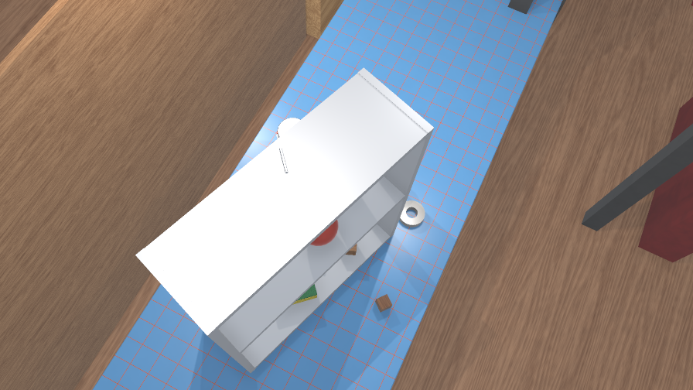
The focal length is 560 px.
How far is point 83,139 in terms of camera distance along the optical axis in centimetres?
147.4

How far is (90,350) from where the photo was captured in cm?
206.8

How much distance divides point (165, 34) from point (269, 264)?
3.300 ft

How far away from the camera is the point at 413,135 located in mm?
981

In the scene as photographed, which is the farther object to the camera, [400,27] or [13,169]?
[400,27]

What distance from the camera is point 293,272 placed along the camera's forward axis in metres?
1.165

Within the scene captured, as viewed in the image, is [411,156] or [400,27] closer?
[411,156]

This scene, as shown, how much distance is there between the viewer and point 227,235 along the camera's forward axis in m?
0.895

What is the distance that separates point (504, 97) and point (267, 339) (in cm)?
98.9

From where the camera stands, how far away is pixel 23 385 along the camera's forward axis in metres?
1.743

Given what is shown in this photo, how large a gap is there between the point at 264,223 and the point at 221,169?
1.614m

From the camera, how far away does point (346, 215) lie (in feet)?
4.000

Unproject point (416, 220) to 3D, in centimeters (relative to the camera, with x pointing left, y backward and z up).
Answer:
(-18.9, -152.1, -7.0)

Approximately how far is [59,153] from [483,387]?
167.4cm

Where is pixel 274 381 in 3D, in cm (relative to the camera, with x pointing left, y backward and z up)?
(17.5, -136.4, -44.9)

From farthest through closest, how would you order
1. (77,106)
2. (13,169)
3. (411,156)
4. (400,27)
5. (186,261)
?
(400,27)
(77,106)
(13,169)
(411,156)
(186,261)

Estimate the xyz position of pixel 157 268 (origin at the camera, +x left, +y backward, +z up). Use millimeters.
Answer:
(291, -869, -114)

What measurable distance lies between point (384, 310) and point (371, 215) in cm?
33.5

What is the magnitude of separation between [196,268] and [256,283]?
0.317 ft

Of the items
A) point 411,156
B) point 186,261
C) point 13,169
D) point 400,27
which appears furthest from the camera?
point 400,27

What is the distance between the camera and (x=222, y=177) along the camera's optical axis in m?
2.445

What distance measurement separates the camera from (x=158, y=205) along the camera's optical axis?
6.772ft
